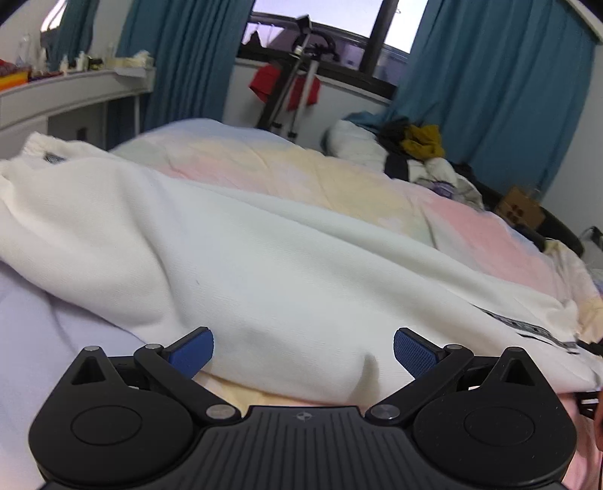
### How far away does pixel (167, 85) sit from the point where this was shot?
55.2 in

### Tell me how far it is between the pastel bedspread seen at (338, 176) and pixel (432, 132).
41.8 in

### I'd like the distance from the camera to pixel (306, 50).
43.5 in

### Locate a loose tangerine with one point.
I can't find the loose tangerine in this picture.

